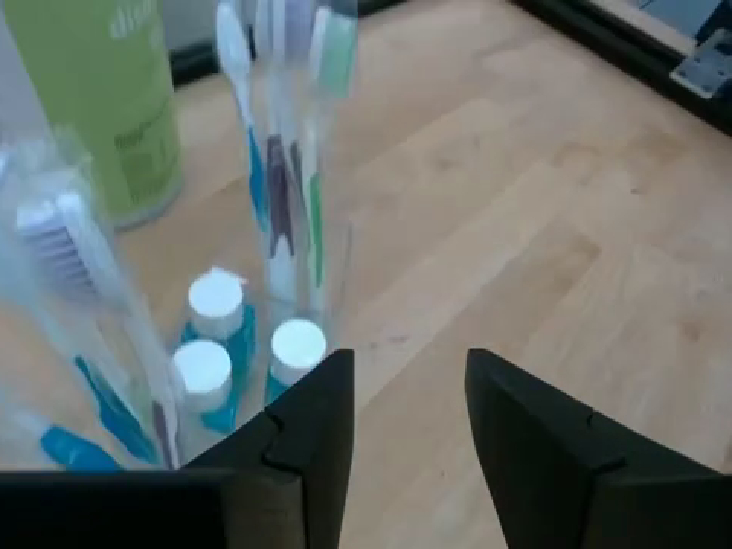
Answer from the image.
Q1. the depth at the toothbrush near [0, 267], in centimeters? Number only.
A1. 13.0

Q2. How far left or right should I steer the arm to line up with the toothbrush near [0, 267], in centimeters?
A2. 10.6 to the left

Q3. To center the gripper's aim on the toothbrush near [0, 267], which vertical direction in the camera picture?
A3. up

